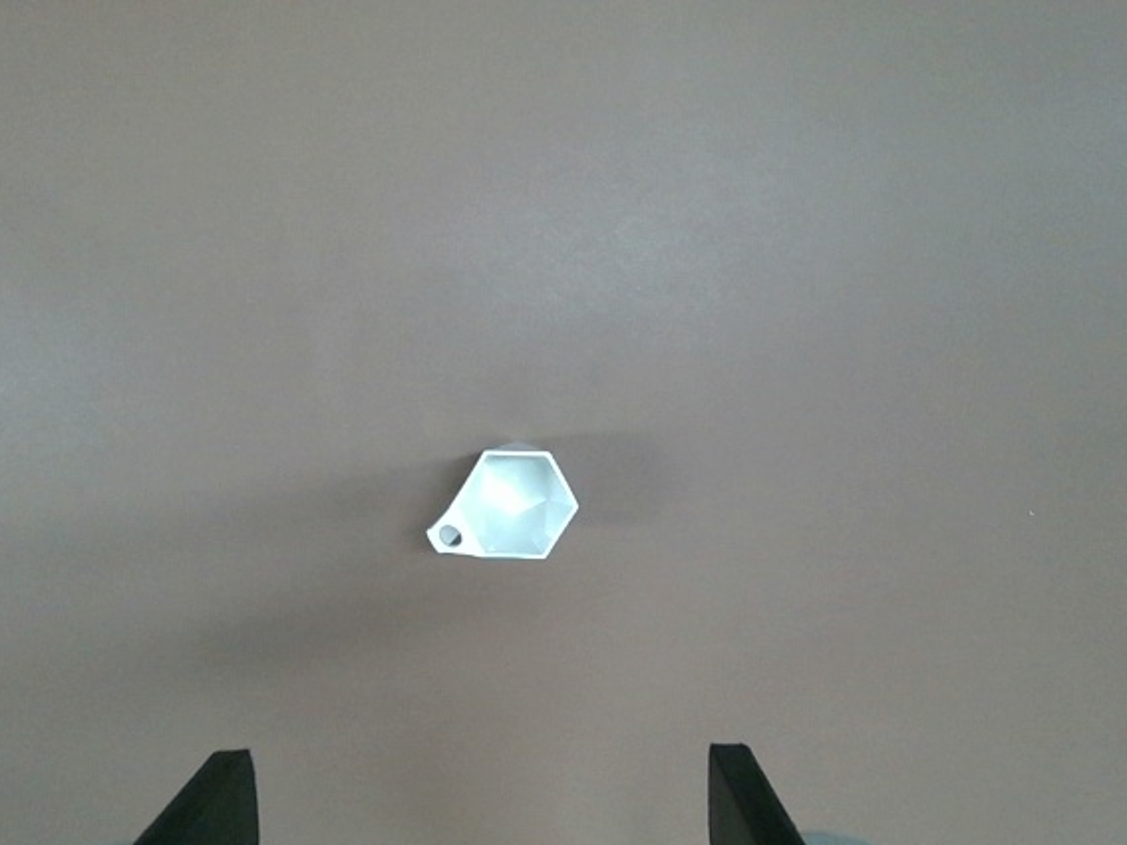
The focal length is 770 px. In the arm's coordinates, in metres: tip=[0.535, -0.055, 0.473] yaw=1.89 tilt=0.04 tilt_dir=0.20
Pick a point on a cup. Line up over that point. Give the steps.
Cup: pixel (511, 507)
Spot straight below the gripper: (516, 469)
Error right in the image ≈ -0.005 m
Error up in the image ≈ -0.027 m
Image right, in the arm's axes = (cos(yaw), sin(yaw)) = (cos(1.89), sin(1.89)) = (-0.314, 0.949)
Image up, in the arm's axes = (-sin(yaw), cos(yaw)) = (-0.949, -0.314)
Move = error right · image right + error up · image up = -0.005 · (-0.314, 0.949) + (-0.027) · (-0.949, -0.314) = (0.027, 0.004) m
New position = tip + move = (0.535, -0.055) + (0.027, 0.004) = (0.562, -0.051) m
Length of the move = √(0.027² + 0.004²) = 0.027 m
Lined up before the move (within 0.02 m)? 0.027 ≥ 0.02, so no
